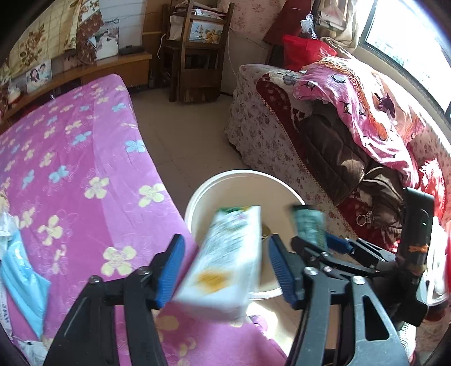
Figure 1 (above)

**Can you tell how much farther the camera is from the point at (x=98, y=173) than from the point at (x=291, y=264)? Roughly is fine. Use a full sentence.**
The depth of the point at (x=98, y=173) exceeds that of the point at (x=291, y=264) by 12 cm.

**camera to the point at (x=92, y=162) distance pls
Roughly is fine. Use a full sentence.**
Looking through the camera, the point at (x=92, y=162) is about 21 cm away.

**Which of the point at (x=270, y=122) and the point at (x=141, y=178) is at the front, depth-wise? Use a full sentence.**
Of the point at (x=270, y=122) and the point at (x=141, y=178), the one in front from the camera's view is the point at (x=141, y=178).

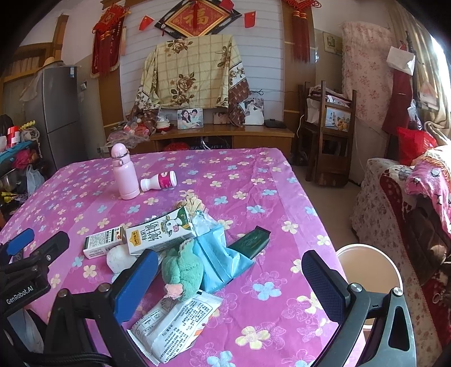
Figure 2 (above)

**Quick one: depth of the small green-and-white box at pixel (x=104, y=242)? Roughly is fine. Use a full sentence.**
As far as I can tell, the small green-and-white box at pixel (x=104, y=242) is 28 cm from the camera.

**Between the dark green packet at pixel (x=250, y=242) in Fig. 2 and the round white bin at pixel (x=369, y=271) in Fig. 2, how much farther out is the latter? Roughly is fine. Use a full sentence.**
Seen from the camera, the round white bin at pixel (x=369, y=271) in Fig. 2 lies further off than the dark green packet at pixel (x=250, y=242) in Fig. 2 by about 8 cm.

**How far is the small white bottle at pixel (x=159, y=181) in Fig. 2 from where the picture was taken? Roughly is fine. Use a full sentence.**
Looking through the camera, the small white bottle at pixel (x=159, y=181) in Fig. 2 is about 48 cm away.

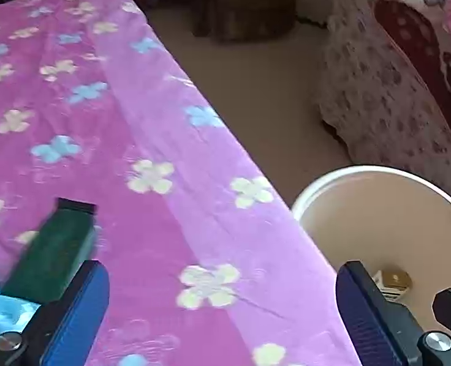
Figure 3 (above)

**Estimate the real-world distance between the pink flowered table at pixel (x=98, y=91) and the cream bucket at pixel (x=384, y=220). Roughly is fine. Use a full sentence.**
The Euclidean distance from the pink flowered table at pixel (x=98, y=91) to the cream bucket at pixel (x=384, y=220) measures 40 cm.

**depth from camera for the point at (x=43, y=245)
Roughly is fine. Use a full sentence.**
The camera's distance to the point at (x=43, y=245) comes out to 22 cm.

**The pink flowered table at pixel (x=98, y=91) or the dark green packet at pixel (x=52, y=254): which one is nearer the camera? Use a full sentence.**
In this photo, of the pink flowered table at pixel (x=98, y=91) and the dark green packet at pixel (x=52, y=254), the one closer to the camera is the dark green packet.

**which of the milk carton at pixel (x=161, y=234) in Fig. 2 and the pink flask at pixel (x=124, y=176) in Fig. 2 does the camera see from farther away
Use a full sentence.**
Between the milk carton at pixel (x=161, y=234) in Fig. 2 and the pink flask at pixel (x=124, y=176) in Fig. 2, the object deeper in the scene is the pink flask.

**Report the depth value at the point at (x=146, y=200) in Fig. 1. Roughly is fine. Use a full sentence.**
The z-distance from the camera to the point at (x=146, y=200) in Fig. 1 is 19 cm.

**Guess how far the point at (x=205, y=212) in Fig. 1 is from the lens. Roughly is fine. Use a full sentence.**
The picture puts the point at (x=205, y=212) in Fig. 1 at a depth of 39 cm.

